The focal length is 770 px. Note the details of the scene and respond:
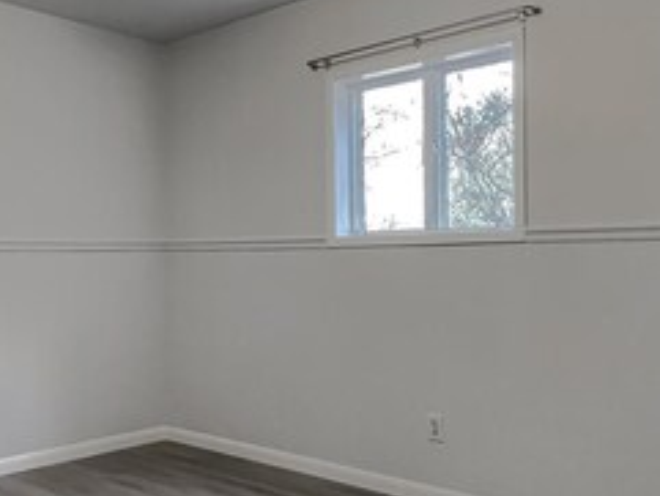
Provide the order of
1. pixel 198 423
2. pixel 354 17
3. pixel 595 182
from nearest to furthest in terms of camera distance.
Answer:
pixel 595 182
pixel 354 17
pixel 198 423

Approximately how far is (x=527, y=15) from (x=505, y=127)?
50 centimetres

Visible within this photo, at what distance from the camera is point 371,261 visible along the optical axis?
13.2ft

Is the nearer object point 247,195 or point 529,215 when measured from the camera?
point 529,215

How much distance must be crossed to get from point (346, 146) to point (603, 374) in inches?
69.8

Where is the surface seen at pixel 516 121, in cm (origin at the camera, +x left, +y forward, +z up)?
(-81, 354, 56)

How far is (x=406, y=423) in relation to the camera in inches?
152

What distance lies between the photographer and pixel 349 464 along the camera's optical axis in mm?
4092

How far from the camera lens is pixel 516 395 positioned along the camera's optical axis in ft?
11.5

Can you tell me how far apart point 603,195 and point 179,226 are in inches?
107

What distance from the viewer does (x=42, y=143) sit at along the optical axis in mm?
4370

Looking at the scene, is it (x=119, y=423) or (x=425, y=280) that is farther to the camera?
(x=119, y=423)

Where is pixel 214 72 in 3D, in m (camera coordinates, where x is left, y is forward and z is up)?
(0.74, 4.80, 1.10)

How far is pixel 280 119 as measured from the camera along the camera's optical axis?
4.44 m

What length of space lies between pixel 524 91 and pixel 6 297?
9.56 feet

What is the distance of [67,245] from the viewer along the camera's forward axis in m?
4.49

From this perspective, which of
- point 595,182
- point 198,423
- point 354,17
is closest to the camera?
point 595,182

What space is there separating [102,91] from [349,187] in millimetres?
1723

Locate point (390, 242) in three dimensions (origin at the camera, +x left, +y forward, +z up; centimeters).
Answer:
(-29, 395, 3)

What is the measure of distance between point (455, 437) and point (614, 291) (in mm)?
1001

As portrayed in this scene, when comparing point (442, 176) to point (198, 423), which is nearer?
point (442, 176)

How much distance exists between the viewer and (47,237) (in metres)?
4.39

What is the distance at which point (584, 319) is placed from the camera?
3.34 metres
